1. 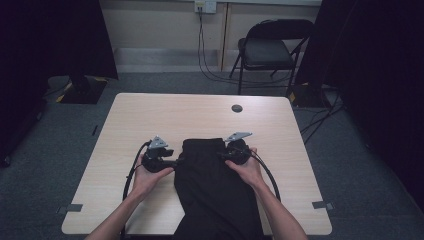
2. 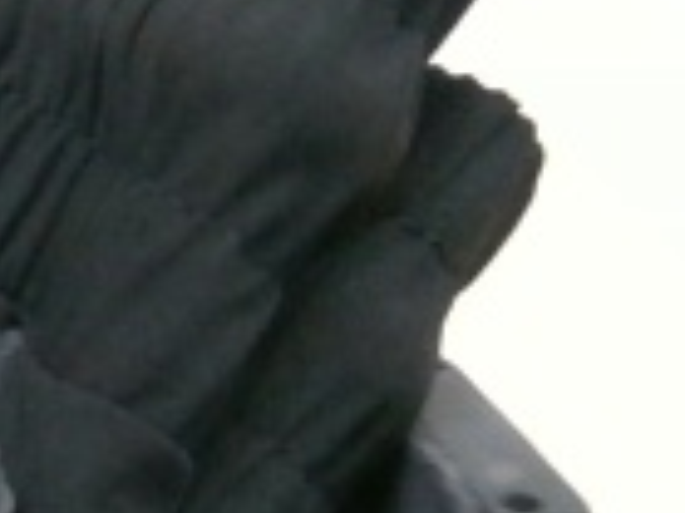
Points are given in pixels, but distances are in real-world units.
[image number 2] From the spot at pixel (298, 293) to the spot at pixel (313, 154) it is 1.2 cm.
